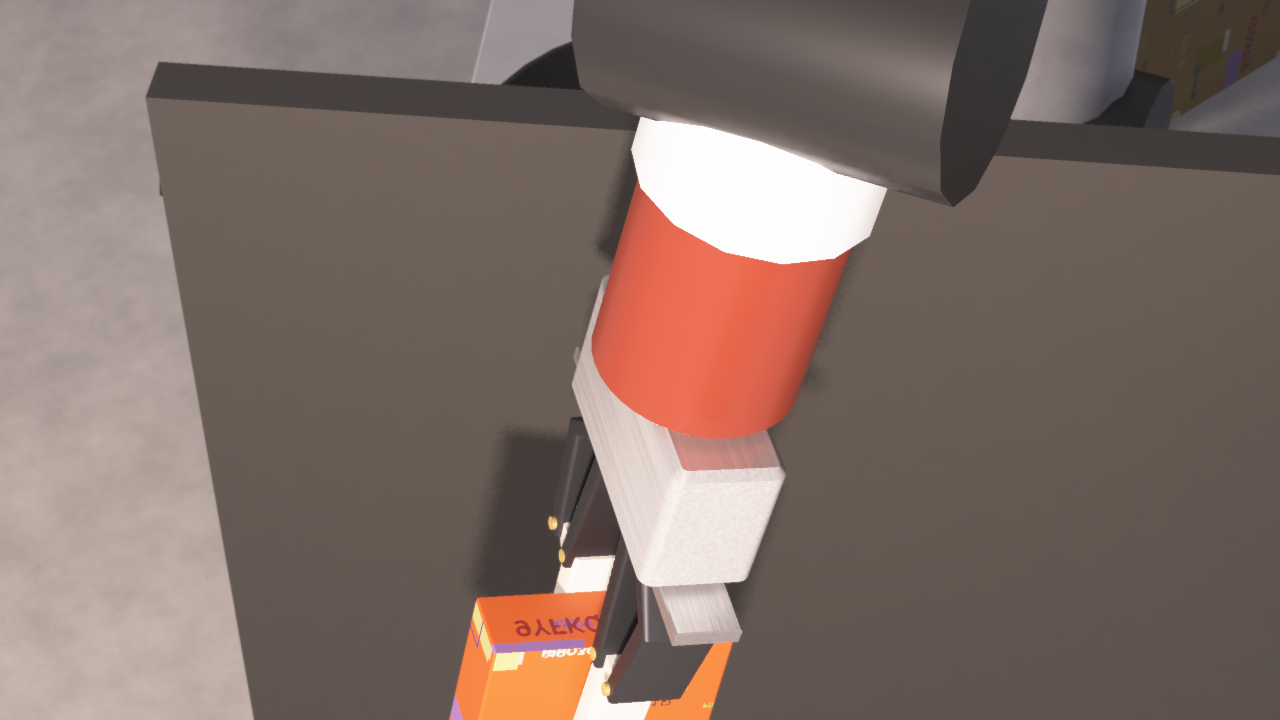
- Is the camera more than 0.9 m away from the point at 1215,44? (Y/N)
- Y
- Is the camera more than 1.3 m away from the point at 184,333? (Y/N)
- Y
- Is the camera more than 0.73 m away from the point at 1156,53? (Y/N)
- Y
